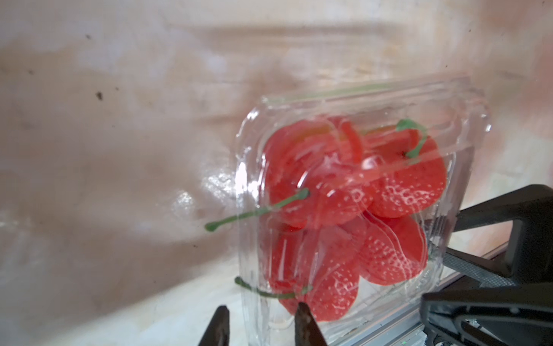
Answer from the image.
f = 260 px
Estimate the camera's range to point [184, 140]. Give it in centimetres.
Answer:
approximately 8.5 centimetres
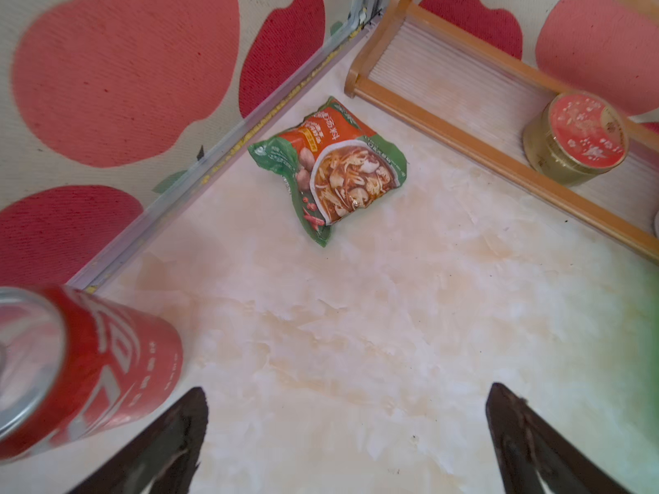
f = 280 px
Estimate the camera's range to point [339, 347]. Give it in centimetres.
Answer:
approximately 23.1 centimetres
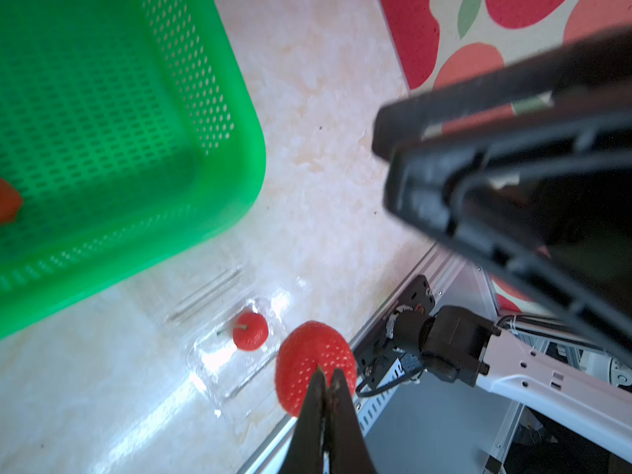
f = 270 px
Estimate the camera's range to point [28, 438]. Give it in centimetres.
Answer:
approximately 22.3 centimetres
